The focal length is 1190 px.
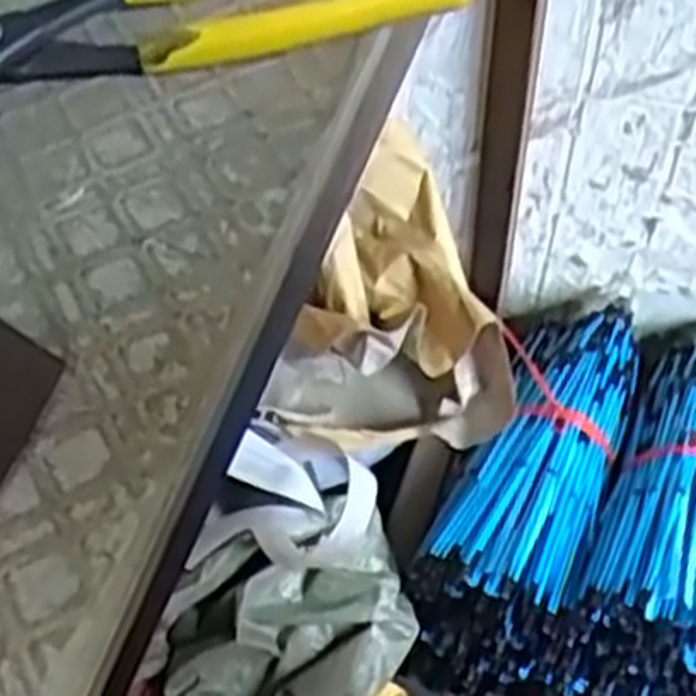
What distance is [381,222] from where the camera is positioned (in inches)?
37.27

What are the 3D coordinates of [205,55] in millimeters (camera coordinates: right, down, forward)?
(-45, -93, 381)

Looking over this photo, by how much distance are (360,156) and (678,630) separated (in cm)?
57.8

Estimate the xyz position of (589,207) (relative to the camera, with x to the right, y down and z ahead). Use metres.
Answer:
(0.199, -0.116, 1.007)

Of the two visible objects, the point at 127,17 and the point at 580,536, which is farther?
the point at 580,536

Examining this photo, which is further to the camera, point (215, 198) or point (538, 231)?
point (538, 231)

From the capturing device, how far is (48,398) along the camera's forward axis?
0.31 metres

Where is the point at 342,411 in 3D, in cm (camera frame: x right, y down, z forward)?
(-0.5, 5.3, 98.9)

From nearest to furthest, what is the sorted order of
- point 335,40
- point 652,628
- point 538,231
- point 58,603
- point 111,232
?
point 58,603 < point 111,232 < point 335,40 < point 652,628 < point 538,231

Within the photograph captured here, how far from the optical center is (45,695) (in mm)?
268

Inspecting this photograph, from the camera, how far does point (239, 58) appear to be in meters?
0.39

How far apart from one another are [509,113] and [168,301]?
66.1 cm

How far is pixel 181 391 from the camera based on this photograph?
31.6cm

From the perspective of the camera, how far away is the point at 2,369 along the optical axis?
30.3 centimetres

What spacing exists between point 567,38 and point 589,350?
0.27m

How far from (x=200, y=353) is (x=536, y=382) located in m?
0.68

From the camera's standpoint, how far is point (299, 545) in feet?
2.99

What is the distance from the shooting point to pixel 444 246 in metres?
0.92

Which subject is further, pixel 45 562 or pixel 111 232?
pixel 111 232

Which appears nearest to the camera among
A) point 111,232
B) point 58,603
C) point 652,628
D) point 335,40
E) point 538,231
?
point 58,603

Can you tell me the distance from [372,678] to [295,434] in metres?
0.19

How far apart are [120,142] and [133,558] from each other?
142mm

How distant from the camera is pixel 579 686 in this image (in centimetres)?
95.2
